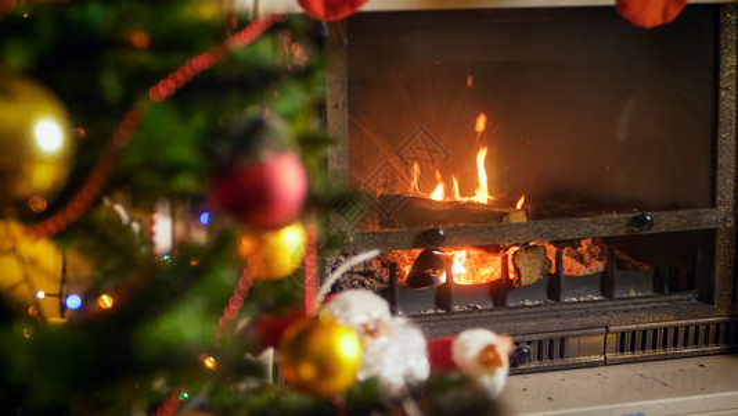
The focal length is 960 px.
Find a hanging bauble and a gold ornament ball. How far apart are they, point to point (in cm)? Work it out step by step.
Hanging bauble: at (263, 190), depth ≈ 73.7 cm
Gold ornament ball: at (320, 357), depth ≈ 77.6 cm
Difference across the image ≈ 13.9 cm
Depth difference = 77.6 - 73.7 = 3.9 cm
Distance = √(difference across the image² + depth difference²) = √(13.9² + 3.9²) = 14.4 cm
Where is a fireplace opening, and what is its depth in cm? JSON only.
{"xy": [529, 114], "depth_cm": 121.7}
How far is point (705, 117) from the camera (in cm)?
122.9
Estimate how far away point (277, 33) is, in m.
0.824
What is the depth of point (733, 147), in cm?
122.1
